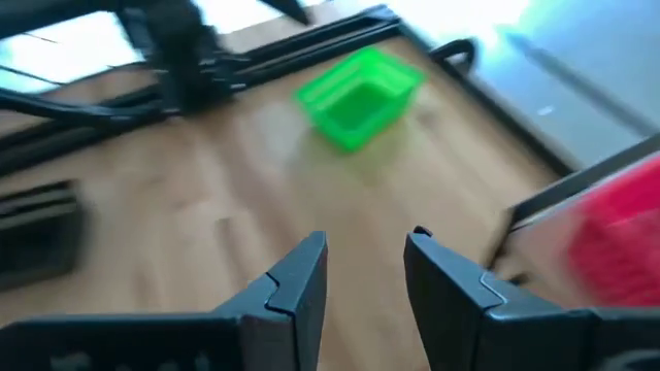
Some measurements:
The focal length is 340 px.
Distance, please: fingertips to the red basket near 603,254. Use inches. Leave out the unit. 6.9
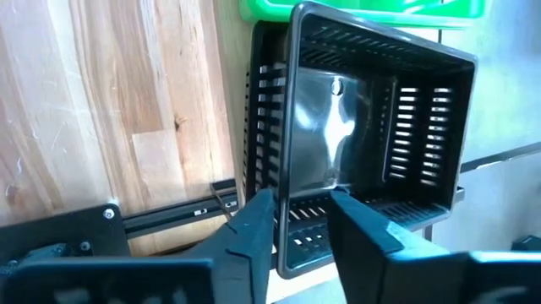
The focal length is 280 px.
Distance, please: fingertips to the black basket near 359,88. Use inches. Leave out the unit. 5.1
